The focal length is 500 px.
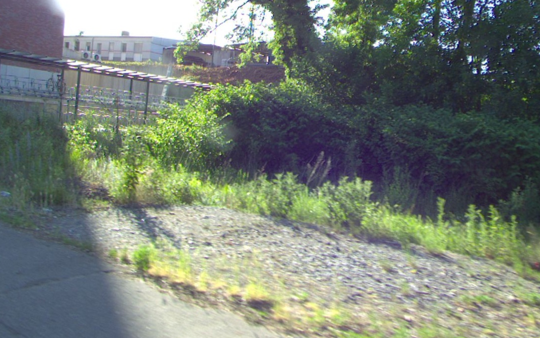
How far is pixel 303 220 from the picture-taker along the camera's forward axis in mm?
9583

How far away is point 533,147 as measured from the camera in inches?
579

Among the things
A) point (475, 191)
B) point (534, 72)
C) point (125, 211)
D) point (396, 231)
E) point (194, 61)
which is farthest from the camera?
point (194, 61)

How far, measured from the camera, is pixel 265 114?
66.7 ft

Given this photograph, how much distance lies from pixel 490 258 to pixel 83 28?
6993 centimetres

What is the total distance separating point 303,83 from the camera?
2401 centimetres

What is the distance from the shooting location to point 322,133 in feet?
68.1

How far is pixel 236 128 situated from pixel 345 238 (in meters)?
13.8

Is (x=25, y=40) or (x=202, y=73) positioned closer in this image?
(x=25, y=40)

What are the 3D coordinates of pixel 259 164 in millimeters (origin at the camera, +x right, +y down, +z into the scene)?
(-415, -182, 20414)

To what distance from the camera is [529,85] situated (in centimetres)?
1809

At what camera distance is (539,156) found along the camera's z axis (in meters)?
14.6

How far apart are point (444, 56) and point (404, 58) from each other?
15.6ft

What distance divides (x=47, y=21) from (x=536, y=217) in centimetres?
3925

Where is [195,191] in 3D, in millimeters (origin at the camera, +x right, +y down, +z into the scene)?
(-1577, 451, 10560)

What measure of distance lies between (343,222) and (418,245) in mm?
1365

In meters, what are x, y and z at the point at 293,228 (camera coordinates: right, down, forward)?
(0.40, 0.95, 8.32)

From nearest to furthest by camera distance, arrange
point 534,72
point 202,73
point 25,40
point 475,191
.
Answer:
point 475,191, point 534,72, point 25,40, point 202,73

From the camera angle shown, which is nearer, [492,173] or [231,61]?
[492,173]

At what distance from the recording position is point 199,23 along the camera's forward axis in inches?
1242

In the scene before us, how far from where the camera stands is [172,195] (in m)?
10.5

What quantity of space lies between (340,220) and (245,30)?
70.1 feet

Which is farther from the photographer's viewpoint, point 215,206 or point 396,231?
point 215,206
